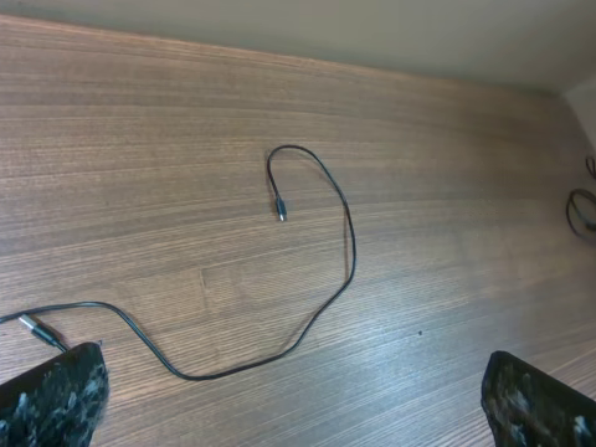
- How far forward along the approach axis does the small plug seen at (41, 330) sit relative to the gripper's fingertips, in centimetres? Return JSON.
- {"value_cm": 16.4}
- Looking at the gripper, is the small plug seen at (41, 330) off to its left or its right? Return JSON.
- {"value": "left"}
